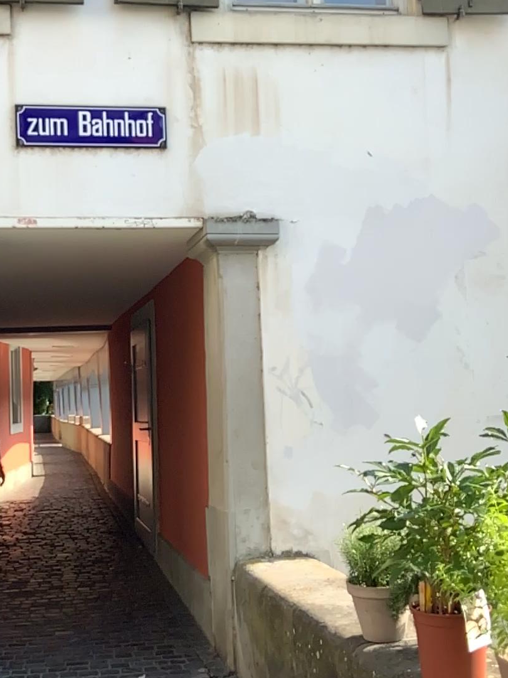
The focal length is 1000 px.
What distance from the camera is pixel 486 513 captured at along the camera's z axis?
8.64ft

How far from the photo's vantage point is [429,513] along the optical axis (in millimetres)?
2859

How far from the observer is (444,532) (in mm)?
2859

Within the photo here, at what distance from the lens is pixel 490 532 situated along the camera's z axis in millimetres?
2601
